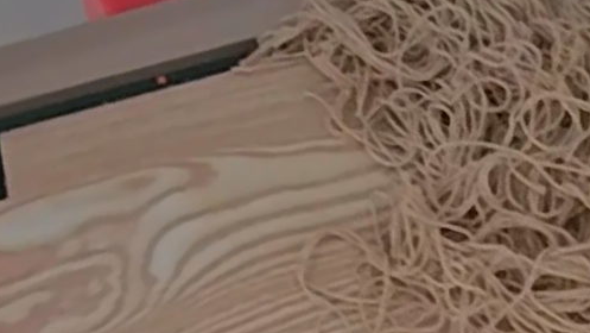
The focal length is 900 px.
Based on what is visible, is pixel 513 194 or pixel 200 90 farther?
pixel 200 90

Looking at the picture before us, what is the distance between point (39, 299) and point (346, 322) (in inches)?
5.92

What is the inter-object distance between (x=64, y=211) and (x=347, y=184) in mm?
147

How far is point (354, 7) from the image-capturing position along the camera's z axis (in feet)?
1.583

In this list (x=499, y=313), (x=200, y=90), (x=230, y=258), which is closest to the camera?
(x=499, y=313)

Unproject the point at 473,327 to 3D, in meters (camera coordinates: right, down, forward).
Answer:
(0.083, 0.075, 0.417)

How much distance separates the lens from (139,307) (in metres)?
0.452

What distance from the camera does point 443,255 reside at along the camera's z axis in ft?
1.351

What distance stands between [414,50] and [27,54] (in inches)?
8.93

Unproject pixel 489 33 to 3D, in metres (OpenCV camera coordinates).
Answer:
(0.100, -0.068, 0.453)

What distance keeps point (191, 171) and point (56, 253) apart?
80 mm

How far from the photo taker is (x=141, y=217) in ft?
1.553

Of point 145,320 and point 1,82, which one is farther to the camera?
point 1,82

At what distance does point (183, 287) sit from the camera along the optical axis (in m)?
0.456

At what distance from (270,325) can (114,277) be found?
8.2 centimetres

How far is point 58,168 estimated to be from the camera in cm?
49.0

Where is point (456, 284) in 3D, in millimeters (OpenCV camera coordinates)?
(73, 53, 405)

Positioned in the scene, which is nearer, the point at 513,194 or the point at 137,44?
the point at 513,194

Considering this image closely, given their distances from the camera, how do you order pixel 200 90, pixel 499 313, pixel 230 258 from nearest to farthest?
pixel 499 313
pixel 230 258
pixel 200 90

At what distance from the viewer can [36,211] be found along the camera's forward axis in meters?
0.481

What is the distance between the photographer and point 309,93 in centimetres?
50.1

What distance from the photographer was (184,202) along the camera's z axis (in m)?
0.478

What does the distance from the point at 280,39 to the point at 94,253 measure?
158 mm
